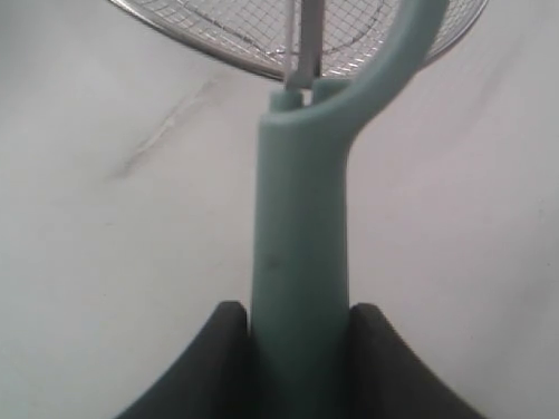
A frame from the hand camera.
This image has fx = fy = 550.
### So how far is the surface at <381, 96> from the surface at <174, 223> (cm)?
~20.9 cm

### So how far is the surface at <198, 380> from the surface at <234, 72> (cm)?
~26.4 cm

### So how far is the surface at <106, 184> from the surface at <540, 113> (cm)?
~26.5 cm

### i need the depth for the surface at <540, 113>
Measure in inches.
~13.4 in

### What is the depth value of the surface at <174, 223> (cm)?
~30.5 cm

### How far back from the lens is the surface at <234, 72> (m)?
~0.327 m

